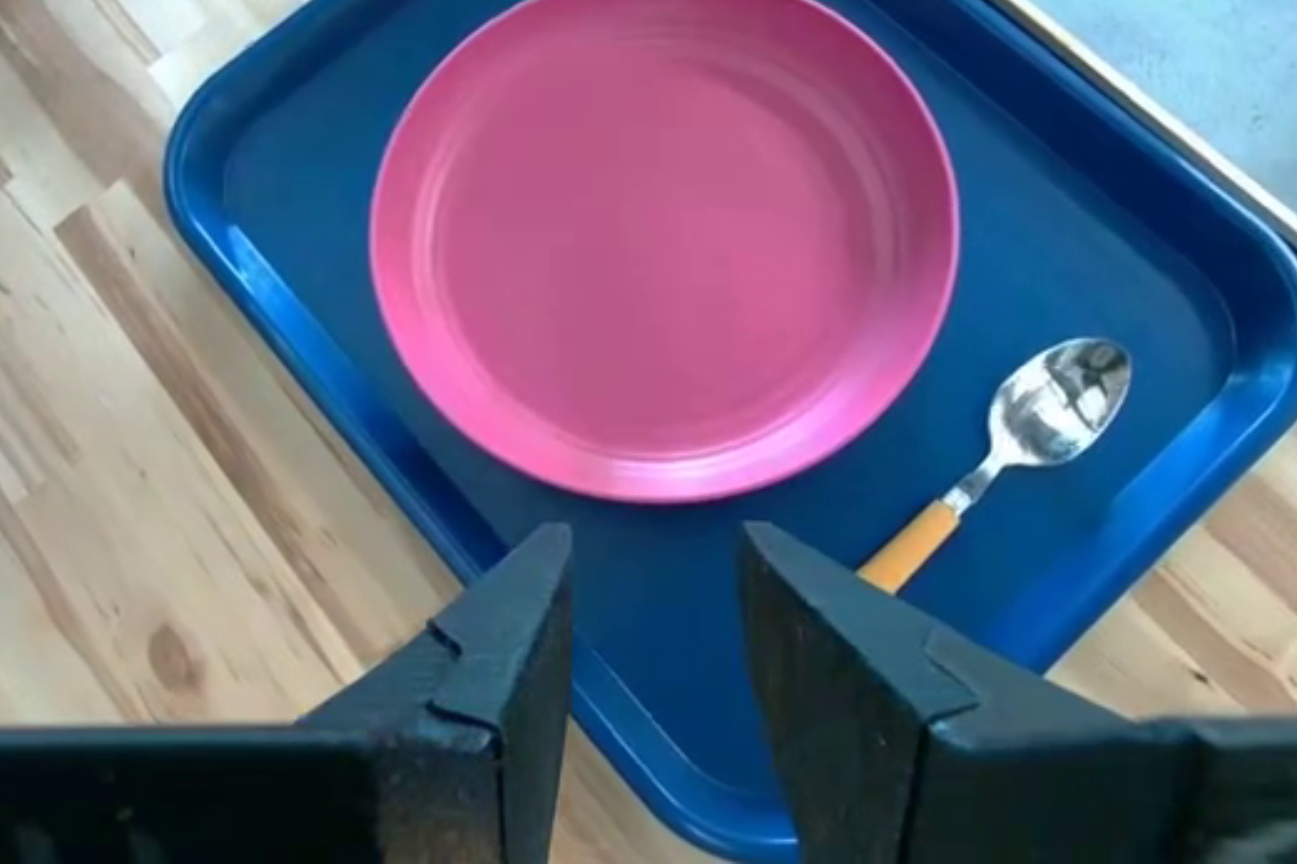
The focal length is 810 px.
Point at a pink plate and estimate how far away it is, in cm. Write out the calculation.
Position in the image: (668, 217)
Edges: (372, 235), (957, 235)
Apparent size = 957 − 372 = 585 px
True size ≈ 24.9 cm
Distance = focal length × true size / apparent size = 810 × 24.9 / 585 = 34.5 cm
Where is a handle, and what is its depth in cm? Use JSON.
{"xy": [902, 556], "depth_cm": 33.0}
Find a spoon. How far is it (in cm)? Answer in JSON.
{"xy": [1061, 394], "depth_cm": 33.1}
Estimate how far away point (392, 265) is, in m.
0.355
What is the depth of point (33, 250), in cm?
41.1
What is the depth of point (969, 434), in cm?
35.2
